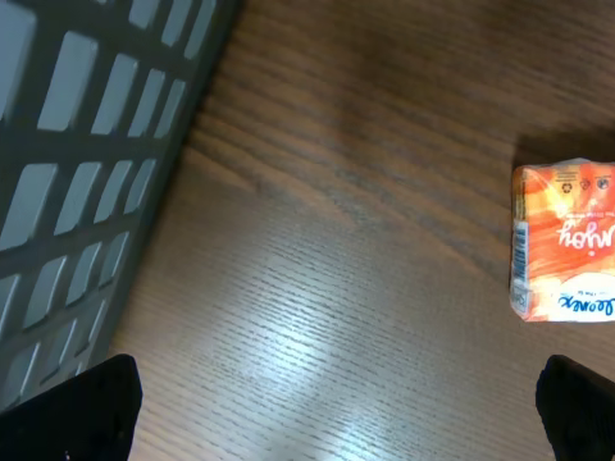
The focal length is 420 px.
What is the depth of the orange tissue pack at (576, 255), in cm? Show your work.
Actual size ~ 7.4 cm
Edge pixels: (575, 320), (579, 160)
Size in the image = sqrt((579 - 575)**2 + (320 - 160)**2) = 160 px
Distance from the camera = focal length * actual size / size in the image = 420 * 7.4 / 160 = 19.4 cm
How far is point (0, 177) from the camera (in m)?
0.101
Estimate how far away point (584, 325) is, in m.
0.222
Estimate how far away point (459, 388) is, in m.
0.234
